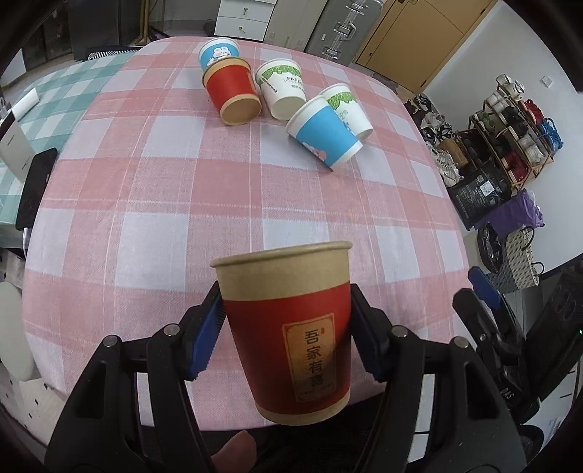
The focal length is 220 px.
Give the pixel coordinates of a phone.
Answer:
[35, 189]

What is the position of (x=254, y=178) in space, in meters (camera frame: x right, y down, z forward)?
(-0.038, -0.062, 0.266)

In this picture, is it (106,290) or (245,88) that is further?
(245,88)

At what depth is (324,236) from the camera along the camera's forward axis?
26.5 cm

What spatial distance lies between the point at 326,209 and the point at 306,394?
0.741 ft

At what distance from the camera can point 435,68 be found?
1612mm

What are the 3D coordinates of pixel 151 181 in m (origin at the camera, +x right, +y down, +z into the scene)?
(-0.156, -0.055, 0.221)

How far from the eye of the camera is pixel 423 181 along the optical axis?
1.309 feet

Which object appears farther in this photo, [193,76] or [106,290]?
[193,76]

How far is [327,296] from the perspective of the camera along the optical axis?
8.8 cm

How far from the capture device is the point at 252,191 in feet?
0.84

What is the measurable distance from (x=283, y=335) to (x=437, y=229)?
397 mm

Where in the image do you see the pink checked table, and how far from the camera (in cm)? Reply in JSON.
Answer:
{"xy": [182, 189], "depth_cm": 23.1}

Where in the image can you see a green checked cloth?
[44, 109]

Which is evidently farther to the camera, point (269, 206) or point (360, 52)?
point (360, 52)

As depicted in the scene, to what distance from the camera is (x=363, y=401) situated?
19.3 centimetres

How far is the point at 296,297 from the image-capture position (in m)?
0.08

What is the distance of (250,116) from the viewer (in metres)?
0.28

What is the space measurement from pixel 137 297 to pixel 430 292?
1.270 feet

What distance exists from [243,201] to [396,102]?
0.59 meters
